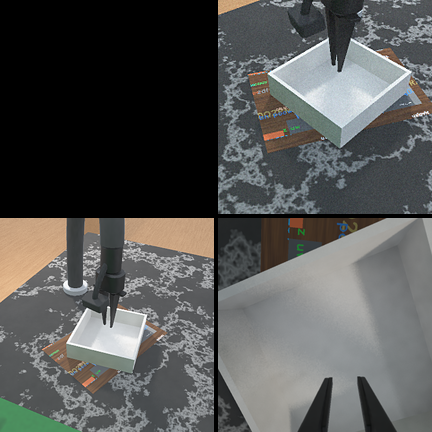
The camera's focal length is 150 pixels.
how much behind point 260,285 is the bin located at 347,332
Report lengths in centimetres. Roughly 4.2 centimetres.
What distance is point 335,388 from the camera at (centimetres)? Roughly 17.4 centimetres.
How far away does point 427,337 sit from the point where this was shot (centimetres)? Roughly 14.3 centimetres.
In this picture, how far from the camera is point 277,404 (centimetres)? Roughly 17.0 centimetres.
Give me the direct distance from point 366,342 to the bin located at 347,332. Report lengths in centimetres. Roughly 2.2 centimetres.
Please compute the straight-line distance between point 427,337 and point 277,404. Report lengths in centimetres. Roughly 17.3 centimetres.
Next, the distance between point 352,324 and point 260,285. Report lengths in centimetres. Roughly 9.1 centimetres.
